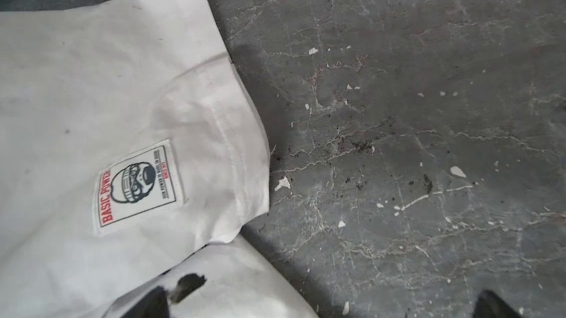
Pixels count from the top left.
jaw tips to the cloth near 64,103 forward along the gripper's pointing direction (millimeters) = 147
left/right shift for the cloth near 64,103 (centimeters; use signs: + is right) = -17.3
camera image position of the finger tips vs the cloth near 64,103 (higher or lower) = lower
